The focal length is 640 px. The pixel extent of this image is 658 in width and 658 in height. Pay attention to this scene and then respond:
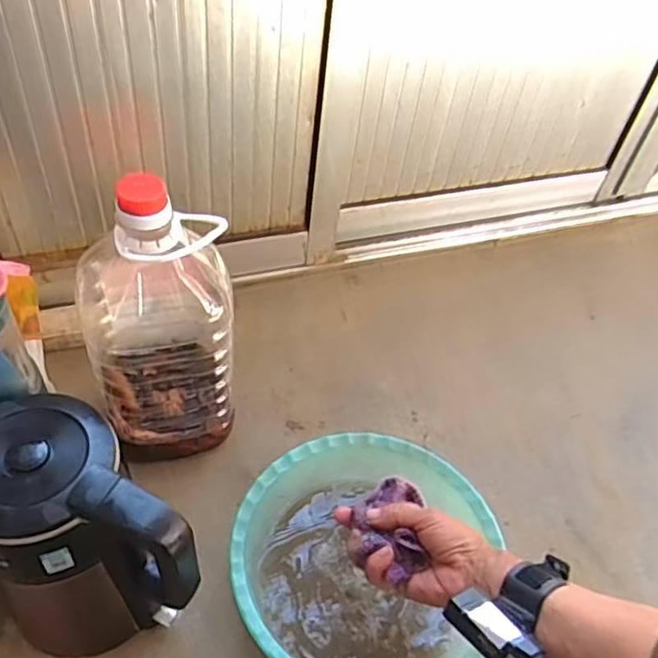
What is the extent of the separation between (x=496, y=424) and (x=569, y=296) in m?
0.304

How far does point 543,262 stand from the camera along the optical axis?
110.9 centimetres

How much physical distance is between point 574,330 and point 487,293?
141 mm

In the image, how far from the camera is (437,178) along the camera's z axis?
1.057m

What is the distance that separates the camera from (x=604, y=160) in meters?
1.157

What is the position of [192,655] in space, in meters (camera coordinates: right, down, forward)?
(-0.137, 0.328, 0.614)

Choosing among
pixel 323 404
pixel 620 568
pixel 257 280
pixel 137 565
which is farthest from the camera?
pixel 257 280

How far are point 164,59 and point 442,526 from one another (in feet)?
1.890

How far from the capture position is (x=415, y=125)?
3.163 feet

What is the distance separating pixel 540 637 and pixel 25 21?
0.726 meters

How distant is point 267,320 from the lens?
943mm

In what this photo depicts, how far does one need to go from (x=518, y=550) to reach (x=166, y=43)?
0.705 m

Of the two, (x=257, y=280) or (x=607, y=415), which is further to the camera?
(x=257, y=280)

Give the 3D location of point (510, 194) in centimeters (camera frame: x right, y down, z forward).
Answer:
(30.8, -22.7, 111.4)

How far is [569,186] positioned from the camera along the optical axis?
1.169 metres

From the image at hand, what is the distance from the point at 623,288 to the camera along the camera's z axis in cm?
108.4

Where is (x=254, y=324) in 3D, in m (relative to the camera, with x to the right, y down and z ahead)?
(-0.109, -0.006, 0.931)

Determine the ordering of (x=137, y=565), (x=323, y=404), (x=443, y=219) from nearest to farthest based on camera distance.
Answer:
(x=137, y=565), (x=323, y=404), (x=443, y=219)

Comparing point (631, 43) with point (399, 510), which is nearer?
point (399, 510)

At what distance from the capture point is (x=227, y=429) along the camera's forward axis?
767 millimetres

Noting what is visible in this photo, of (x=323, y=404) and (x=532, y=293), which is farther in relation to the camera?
(x=532, y=293)

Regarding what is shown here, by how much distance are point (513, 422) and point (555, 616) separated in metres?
0.413

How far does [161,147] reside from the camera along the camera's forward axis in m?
0.794
